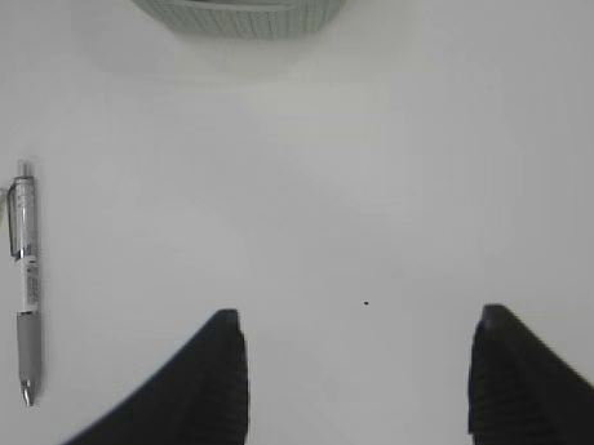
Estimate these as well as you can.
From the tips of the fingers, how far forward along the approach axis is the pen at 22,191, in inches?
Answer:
Roughly 11 inches.
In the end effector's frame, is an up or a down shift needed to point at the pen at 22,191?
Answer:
Down.
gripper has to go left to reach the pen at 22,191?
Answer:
yes
